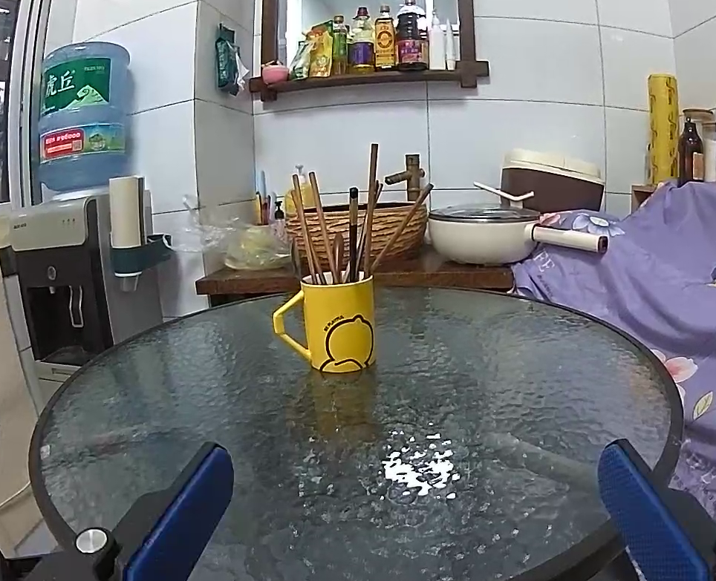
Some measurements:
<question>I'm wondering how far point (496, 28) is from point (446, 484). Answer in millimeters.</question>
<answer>Roughly 1457 millimeters.</answer>
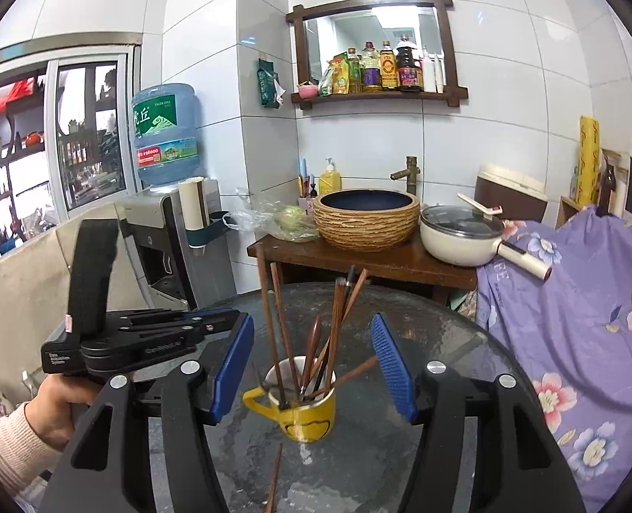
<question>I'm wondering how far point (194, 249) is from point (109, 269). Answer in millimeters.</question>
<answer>Roughly 793 millimeters.</answer>
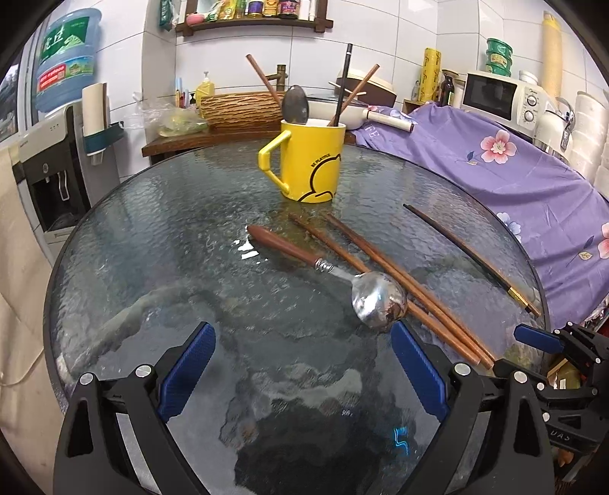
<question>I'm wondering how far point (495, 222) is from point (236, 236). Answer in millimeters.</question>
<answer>Roughly 457 millimeters.</answer>
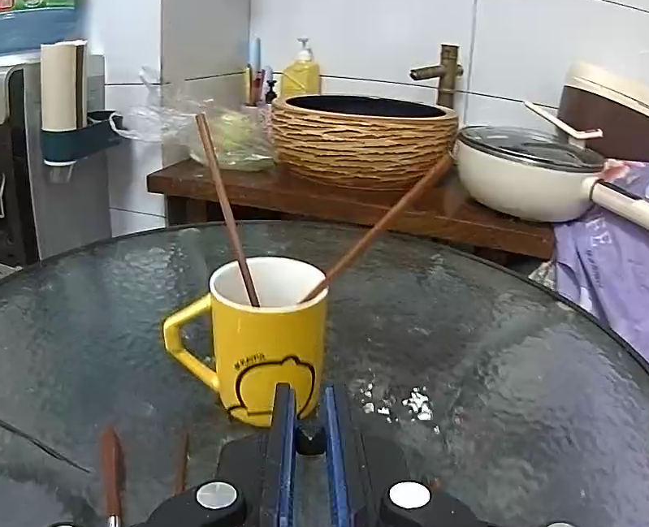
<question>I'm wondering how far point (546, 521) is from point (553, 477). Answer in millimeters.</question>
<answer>Roughly 44 millimeters.</answer>
